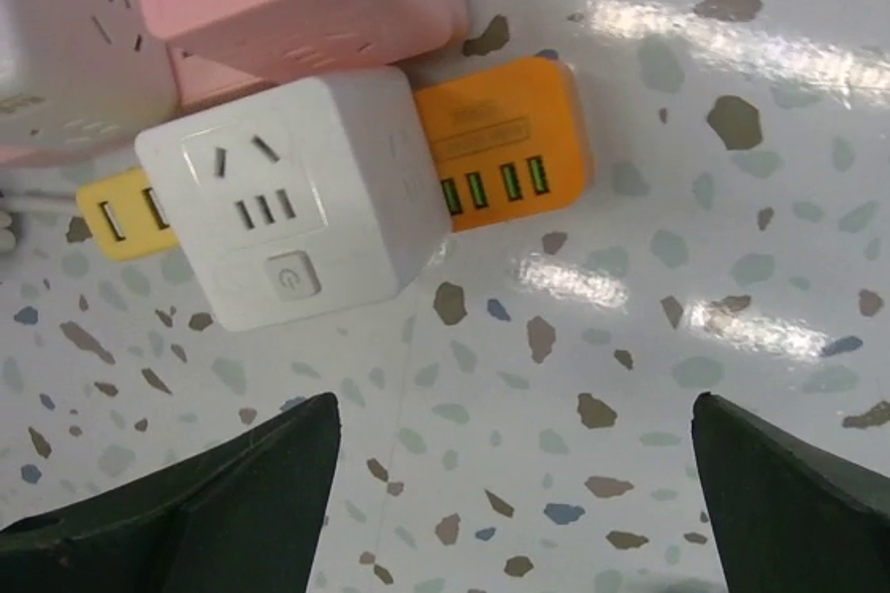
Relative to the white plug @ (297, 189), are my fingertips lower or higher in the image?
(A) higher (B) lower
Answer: (B)
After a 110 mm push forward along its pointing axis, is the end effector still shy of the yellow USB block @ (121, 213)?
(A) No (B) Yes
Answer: (A)
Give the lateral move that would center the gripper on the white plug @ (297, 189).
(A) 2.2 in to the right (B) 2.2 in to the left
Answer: (B)
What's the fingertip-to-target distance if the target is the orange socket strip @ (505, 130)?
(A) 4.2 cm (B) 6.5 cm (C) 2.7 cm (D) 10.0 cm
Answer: (D)
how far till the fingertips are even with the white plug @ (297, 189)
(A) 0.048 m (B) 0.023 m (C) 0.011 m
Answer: (A)
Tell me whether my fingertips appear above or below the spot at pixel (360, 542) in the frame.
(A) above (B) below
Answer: (A)
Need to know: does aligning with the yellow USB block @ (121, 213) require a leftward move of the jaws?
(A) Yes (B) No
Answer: (A)
